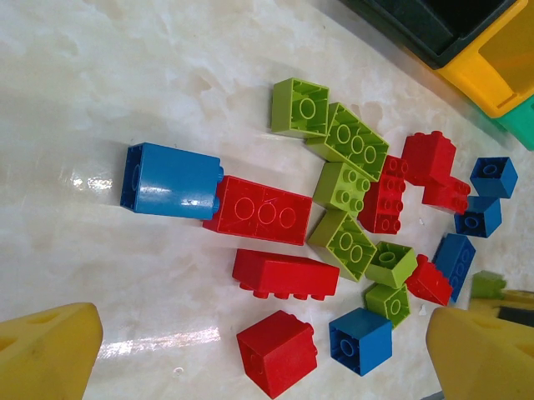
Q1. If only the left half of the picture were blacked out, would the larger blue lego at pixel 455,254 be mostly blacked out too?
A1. no

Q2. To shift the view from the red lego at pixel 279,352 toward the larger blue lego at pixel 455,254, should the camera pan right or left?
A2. right

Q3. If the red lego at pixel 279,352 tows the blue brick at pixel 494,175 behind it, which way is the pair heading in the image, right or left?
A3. left

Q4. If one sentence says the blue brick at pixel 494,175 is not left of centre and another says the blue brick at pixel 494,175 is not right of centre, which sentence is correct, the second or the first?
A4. the first

